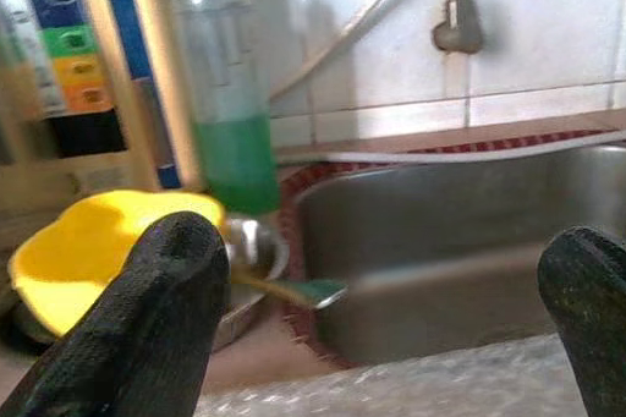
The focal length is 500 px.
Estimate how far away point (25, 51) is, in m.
0.341
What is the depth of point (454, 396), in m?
0.196
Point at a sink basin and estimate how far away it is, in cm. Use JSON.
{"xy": [437, 246], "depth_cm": 56.8}
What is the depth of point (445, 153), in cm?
52.8
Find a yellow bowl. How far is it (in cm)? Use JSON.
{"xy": [64, 267], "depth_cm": 27.0}
